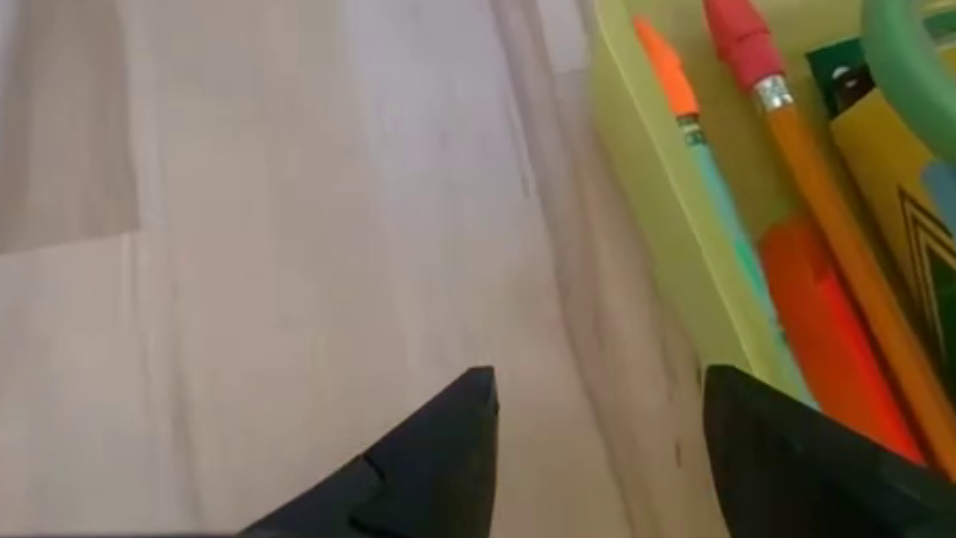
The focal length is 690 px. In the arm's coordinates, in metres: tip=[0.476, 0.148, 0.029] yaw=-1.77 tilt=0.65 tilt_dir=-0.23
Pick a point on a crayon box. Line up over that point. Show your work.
Crayon box: pixel (881, 154)
Where the gripper would land: (591, 414)
Gap right in the image ≈ 0.051 m
Gap up in the image ≈ 0.044 m
Image right, in the arm's axes = (cos(yaw), sin(yaw)) = (cos(-1.77), sin(-1.77)) = (-0.198, -0.980)
Image up, in the arm's axes = (-sin(yaw), cos(yaw)) = (0.980, -0.198)
Move = gap right × image right + gap up × image up = 0.051 × (-0.198, -0.980) + 0.044 × (0.980, -0.198) = (0.033, -0.059) m
Target = tip + move = (0.476, 0.148) + (0.033, -0.059) = (0.509, 0.089) m
Distance to move = √(0.033² + (-0.059)²) = 0.068 m
Lined up before moving (within 0.02 m)? 0.068 ≥ 0.02, so no
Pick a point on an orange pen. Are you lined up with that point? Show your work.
Orange pen: pixel (839, 337)
Where the gripper would land: (591, 414)
Gap right in the image ≈ 0.044 m
Gap up in the image ≈ 0.012 m
Image right, in the arm's axes = (cos(yaw), sin(yaw)) = (cos(-1.77), sin(-1.77)) = (-0.198, -0.980)
Image up, in the arm's axes = (-sin(yaw), cos(yaw)) = (0.980, -0.198)
Move = gap right × image right + gap up × image up = 0.044 × (-0.198, -0.980) + 0.012 × (0.980, -0.198) = (0.003, -0.045) m
Target = tip + move = (0.476, 0.148) + (0.003, -0.045) = (0.479, 0.103) m
Distance to move = √(0.003² + (-0.045)²) = 0.045 m
Lined up (within 0.02 m)? 0.045 ≥ 0.02, so no
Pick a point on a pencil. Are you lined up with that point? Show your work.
Pencil: pixel (809, 162)
Where the gripper would land: (591, 414)
Gap right in the image ≈ 0.042 m
Gap up in the image ≈ 0.046 m
Image right, in the arm's axes = (cos(yaw), sin(yaw)) = (cos(-1.77), sin(-1.77)) = (-0.198, -0.980)
Image up, in the arm's axes = (-sin(yaw), cos(yaw)) = (0.980, -0.198)
Move = gap right × image right + gap up × image up = 0.042 × (-0.198, -0.980) + 0.046 × (0.980, -0.198) = (0.037, -0.050) m
Target = tip + move = (0.476, 0.148) + (0.037, -0.050) = (0.513, 0.098) m
Distance to move = √(0.037² + (-0.050)²) = 0.062 m
Lined up (within 0.02 m)? 0.062 ≥ 0.02, so no
